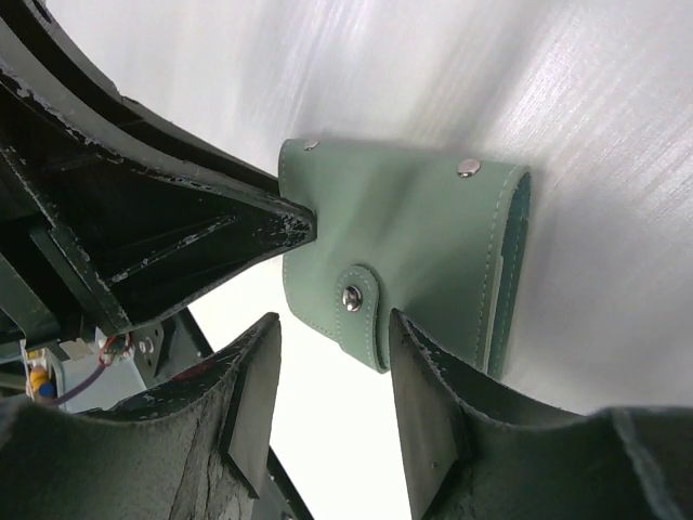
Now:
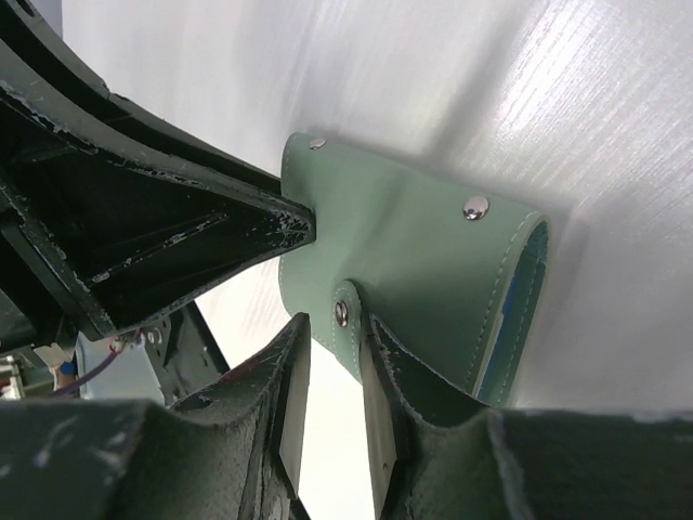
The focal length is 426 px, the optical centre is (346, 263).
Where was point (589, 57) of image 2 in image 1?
[558, 51]
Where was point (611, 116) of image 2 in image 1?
[579, 98]
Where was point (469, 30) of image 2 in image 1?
[453, 34]
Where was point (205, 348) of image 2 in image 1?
[199, 353]
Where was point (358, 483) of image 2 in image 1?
[363, 471]
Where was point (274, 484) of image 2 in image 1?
on the gripper
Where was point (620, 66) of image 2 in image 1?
[584, 56]
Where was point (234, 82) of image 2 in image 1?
[230, 95]
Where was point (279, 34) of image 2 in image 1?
[275, 47]
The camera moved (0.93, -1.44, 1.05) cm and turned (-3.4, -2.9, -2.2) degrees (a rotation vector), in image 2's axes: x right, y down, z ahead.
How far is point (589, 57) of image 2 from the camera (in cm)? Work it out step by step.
In image 1: (558, 51)
Lens distortion: small
Without the rotation = (558, 51) rotated by (3.4, 2.9, 2.2) degrees = (602, 21)
Disparity in y = 21 - 57 = -36 px
Pixels from centre = 21 - 263 = -242 px
Depth = (focal length * move down - pixels from centre * move ahead) / disparity = (426 * (-1.44) - (-242) * 1.05) / (-36) = (-613.44 - (-254.1)) / (-36) = -359.34 / (-36) = 10.0 cm
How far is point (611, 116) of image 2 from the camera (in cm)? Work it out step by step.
In image 1: (579, 98)
Lens distortion: small
Without the rotation = (579, 98) rotated by (3.4, 2.9, 2.2) degrees = (621, 73)
Disparity in y = 73 - 116 = -43 px
Pixels from centre = 73 - 263 = -190 px
Depth = (focal length * move down - pixels from centre * move ahead) / disparity = (426 * (-1.44) - (-190) * 1.05) / (-43) = (-613.44 - (-199.5)) / (-43) = -413.94 / (-43) = 9.6 cm
